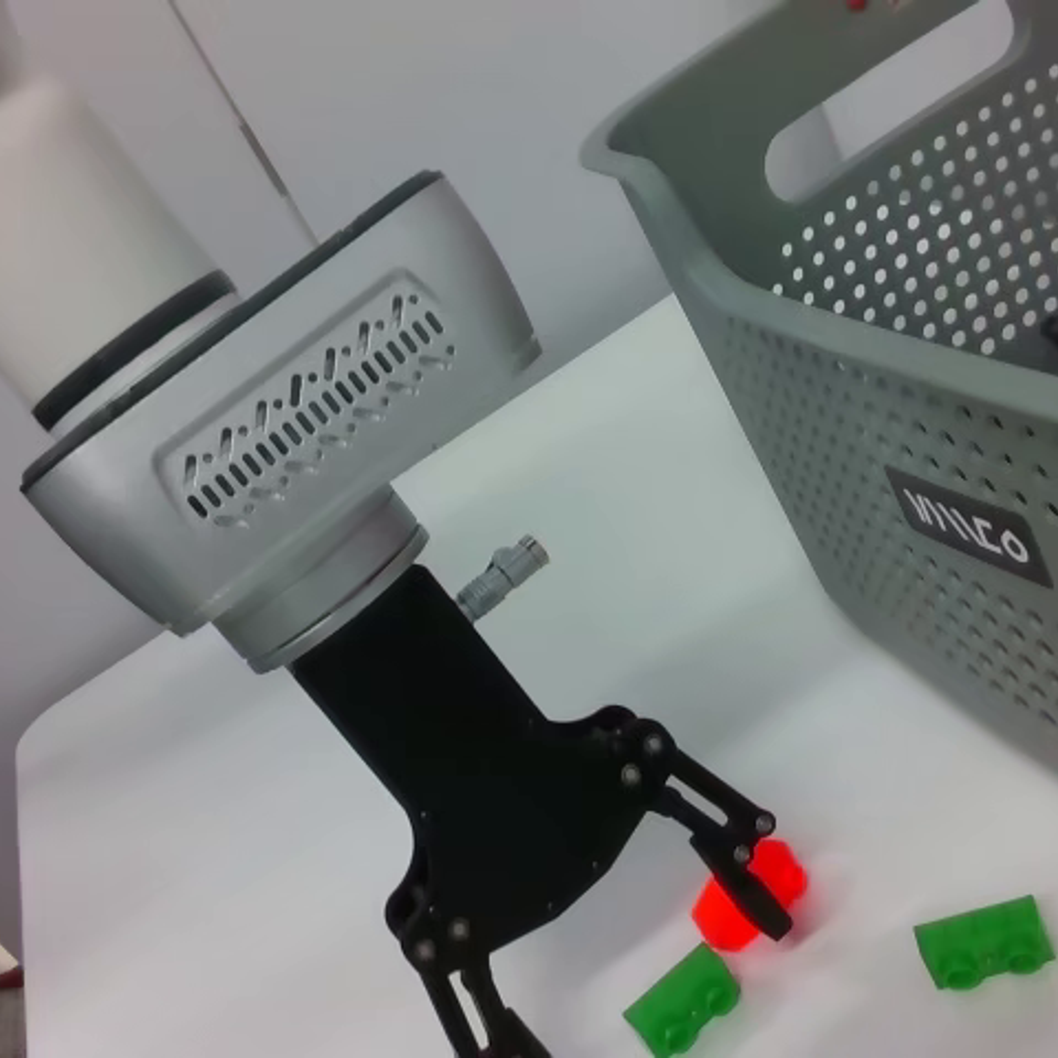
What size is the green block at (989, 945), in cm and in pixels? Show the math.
Physical size ≈ 3.1 cm
Edges: (927, 962), (1046, 930)
Apparent size = √((1046 − 927)² + (962 − 930)²) = 123 px
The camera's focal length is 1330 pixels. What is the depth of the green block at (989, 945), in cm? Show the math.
Depth = focal length × physical size / apparent size = 1330 × 3.1 / 123 = 33.5 cm
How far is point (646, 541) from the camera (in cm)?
60.1
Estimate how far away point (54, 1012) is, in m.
0.535
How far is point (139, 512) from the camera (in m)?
0.284
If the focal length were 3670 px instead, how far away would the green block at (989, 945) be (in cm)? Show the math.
Depth = focal length × physical size / apparent size = 3670 × 3.1 / 123 = 92.5 cm
